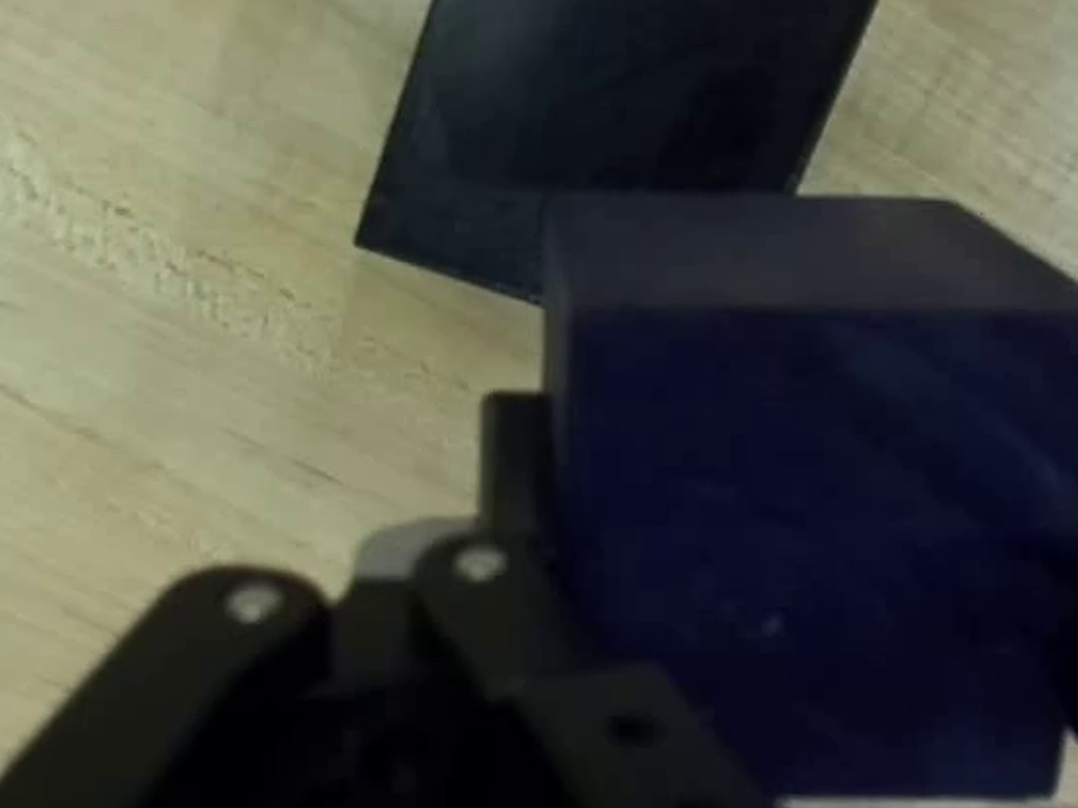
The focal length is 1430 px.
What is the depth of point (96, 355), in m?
0.322
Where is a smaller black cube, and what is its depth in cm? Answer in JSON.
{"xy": [636, 47], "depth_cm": 22.6}
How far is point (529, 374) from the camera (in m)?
0.321
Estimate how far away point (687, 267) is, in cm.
14.6
